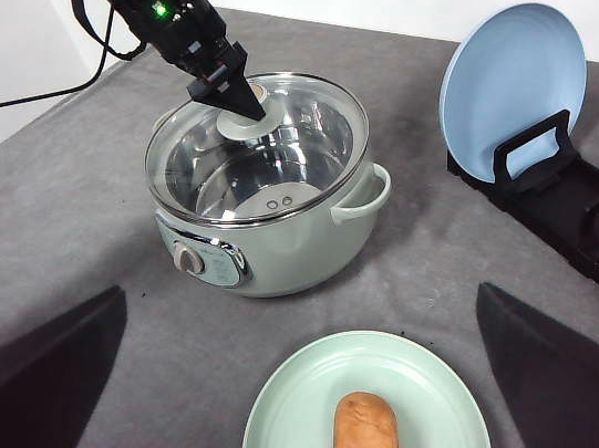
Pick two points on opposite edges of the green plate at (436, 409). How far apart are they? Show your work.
True size ~ 17.8 cm
Opposite edges: (262, 389), (466, 389)
Size in the image = 466 - 262 = 204 px
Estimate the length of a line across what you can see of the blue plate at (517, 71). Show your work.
True size ~ 19.3 cm
Opposite edges: (443, 132), (579, 40)
Size in the image = sqrt((579 - 443)**2 + (132 - 40)**2) = 164 px
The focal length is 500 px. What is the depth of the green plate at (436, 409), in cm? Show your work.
Depth = focal length * true size / size in the image = 500 * 17.8 / 204 = 43.6 cm
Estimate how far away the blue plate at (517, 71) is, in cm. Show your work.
Depth = focal length * true size / size in the image = 500 * 19.3 / 164 = 58.8 cm
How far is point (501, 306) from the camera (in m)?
0.101
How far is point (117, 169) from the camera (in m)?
0.766
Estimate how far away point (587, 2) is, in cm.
70.4
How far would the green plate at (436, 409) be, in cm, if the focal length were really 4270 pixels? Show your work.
Depth = focal length * true size / size in the image = 4270 * 17.8 / 204 = 372.6 cm
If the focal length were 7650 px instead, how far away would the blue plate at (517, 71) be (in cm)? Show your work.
Depth = focal length * true size / size in the image = 7650 * 19.3 / 164 = 900.3 cm
